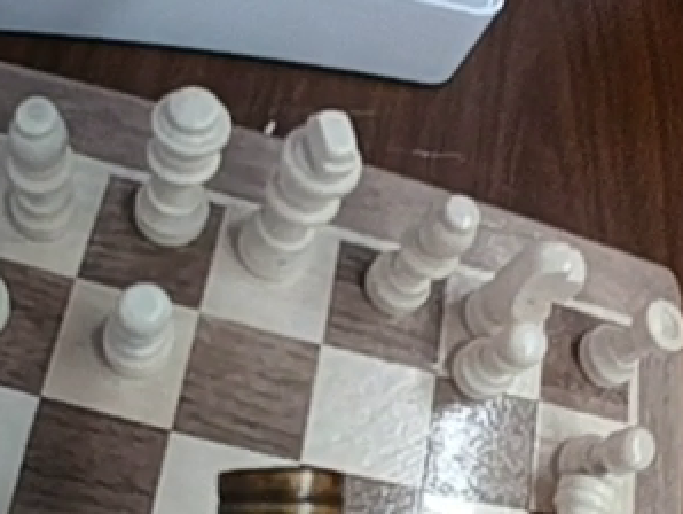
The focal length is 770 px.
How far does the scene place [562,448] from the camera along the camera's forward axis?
195mm

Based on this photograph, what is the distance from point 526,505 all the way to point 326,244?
0.084m

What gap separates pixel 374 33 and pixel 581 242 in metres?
0.090

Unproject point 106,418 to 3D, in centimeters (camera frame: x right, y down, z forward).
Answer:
(-5.2, 3.6, 16.3)

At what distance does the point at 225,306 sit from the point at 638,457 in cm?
10.5

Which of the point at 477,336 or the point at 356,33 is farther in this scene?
the point at 356,33

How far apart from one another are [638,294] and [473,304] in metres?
0.062

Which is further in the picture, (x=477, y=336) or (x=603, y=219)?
(x=603, y=219)

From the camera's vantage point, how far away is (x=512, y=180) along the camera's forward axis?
260mm

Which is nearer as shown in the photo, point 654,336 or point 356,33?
point 654,336

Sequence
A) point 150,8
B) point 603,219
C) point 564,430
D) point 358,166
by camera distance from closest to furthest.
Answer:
point 358,166 → point 564,430 → point 150,8 → point 603,219

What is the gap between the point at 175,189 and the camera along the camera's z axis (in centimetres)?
16.6

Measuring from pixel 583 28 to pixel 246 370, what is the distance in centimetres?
21.7

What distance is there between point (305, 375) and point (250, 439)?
21 mm

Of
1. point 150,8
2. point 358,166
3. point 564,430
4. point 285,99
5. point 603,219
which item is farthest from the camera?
point 603,219

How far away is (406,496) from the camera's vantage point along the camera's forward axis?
0.177 meters

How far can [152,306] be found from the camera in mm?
150

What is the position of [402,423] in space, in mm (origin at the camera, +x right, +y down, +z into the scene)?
(15, 40, 185)

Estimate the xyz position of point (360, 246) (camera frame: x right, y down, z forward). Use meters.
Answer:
(0.005, -0.003, 0.201)

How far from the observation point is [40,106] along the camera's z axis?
14.3cm

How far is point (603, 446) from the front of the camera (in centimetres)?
17.9

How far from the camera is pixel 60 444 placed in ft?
0.517

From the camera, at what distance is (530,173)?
263 millimetres
